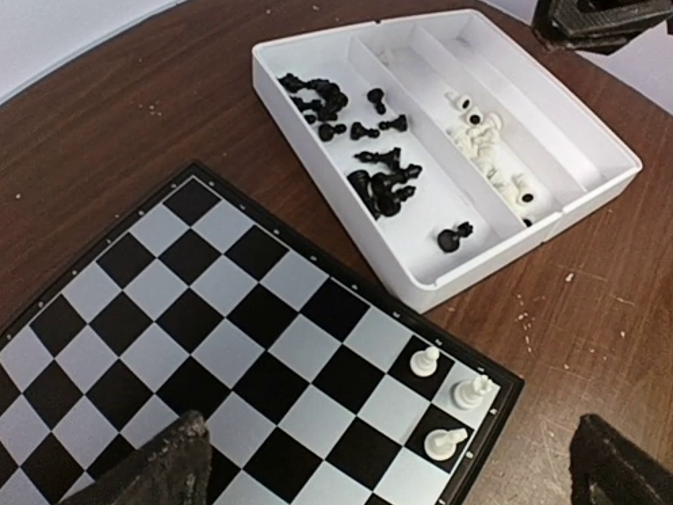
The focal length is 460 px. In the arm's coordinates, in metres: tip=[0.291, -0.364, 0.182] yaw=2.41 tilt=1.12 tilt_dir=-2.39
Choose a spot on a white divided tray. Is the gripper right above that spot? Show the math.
White divided tray: at (424, 58)
Spot straight below the gripper: (340, 488)
Gap right in the image ≈ 0.062 m
Gap up in the image ≈ 0.407 m
Image right, in the arm's axes = (cos(yaw), sin(yaw)) = (cos(2.41), sin(2.41)) = (-0.744, 0.668)
Image up, in the arm's axes = (-sin(yaw), cos(yaw)) = (-0.668, -0.744)
Move = gap right × image right + gap up × image up = 0.062 × (-0.744, 0.668) + 0.407 × (-0.668, -0.744) = (-0.318, -0.261) m
Target = tip + move = (0.291, -0.364) + (-0.318, -0.261) = (-0.027, -0.625) m
Distance to move = √((-0.318)² + (-0.261)²) = 0.411 m
Lined up (within 0.02 m)? 0.411 ≥ 0.02, so no
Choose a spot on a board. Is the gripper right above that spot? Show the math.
Board: at (205, 309)
Spot straight below the gripper: (340, 488)
Gap right in the image ≈ -0.089 m
Gap up in the image ≈ 0.096 m
Image right, in the arm's axes = (cos(yaw), sin(yaw)) = (cos(2.41), sin(2.41)) = (-0.744, 0.668)
Image up, in the arm's axes = (-sin(yaw), cos(yaw)) = (-0.668, -0.744)
Move = gap right × image right + gap up × image up = -0.089 × (-0.744, 0.668) + 0.096 × (-0.668, -0.744) = (0.002, -0.131) m
Target = tip + move = (0.291, -0.364) + (0.002, -0.131) = (0.293, -0.495) m
Distance to move = √(0.002² + (-0.131)²) = 0.131 m
Lined up (within 0.02 m)? 0.131 ≥ 0.02, so no
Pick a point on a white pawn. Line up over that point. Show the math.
White pawn: at (439, 444)
Spot straight below the gripper: (340, 488)
Gap right in the image ≈ 0.049 m
Gap up in the image ≈ 0.024 m
Image right, in the arm's axes = (cos(yaw), sin(yaw)) = (cos(2.41), sin(2.41)) = (-0.744, 0.668)
Image up, in the arm's axes = (-sin(yaw), cos(yaw)) = (-0.668, -0.744)
Move = gap right × image right + gap up × image up = 0.049 × (-0.744, 0.668) + 0.024 × (-0.668, -0.744) = (-0.052, 0.015) m
Target = tip + move = (0.291, -0.364) + (-0.052, 0.015) = (0.239, -0.349) m
Distance to move = √((-0.052)² + 0.015²) = 0.054 m
Already lined up (within 0.02 m)? 0.054 ≥ 0.02, so no
